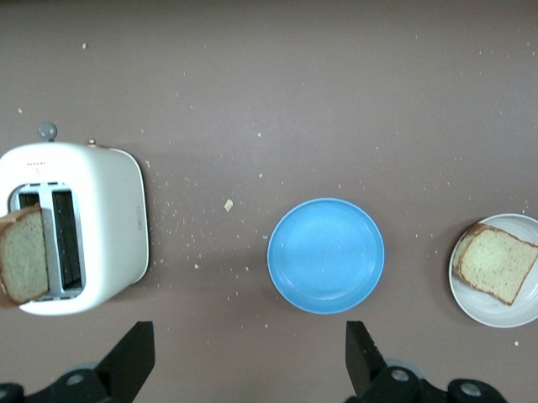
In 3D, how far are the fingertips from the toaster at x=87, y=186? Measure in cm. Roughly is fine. 33 centimetres
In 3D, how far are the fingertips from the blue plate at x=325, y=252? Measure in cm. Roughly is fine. 41 centimetres
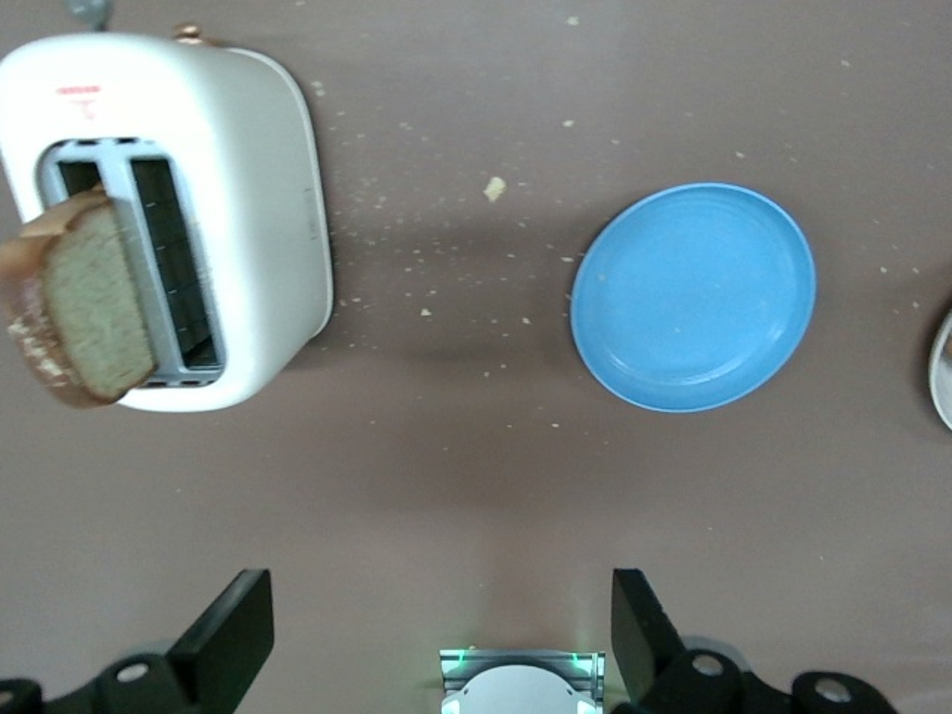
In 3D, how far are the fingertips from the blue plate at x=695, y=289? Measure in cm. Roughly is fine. 40 centimetres
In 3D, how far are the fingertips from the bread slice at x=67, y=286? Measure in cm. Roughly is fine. 26 centimetres
